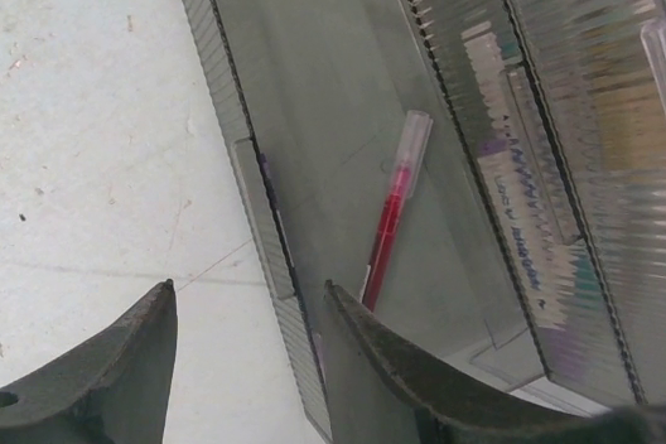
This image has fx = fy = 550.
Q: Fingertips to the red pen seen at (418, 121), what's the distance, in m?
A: 0.17 m
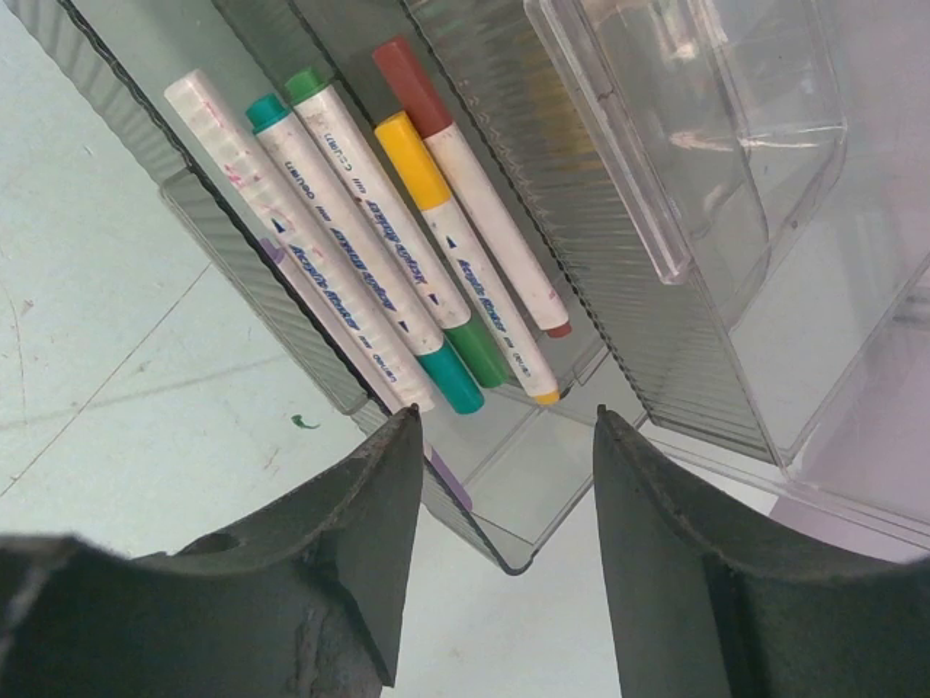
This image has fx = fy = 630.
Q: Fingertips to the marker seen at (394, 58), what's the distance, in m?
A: 0.12 m
